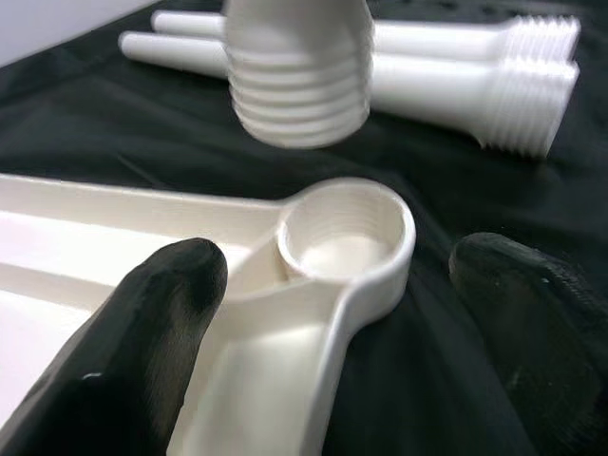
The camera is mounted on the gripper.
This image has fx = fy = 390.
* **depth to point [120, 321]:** 62 mm
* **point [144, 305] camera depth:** 65 mm
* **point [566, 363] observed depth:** 63 mm
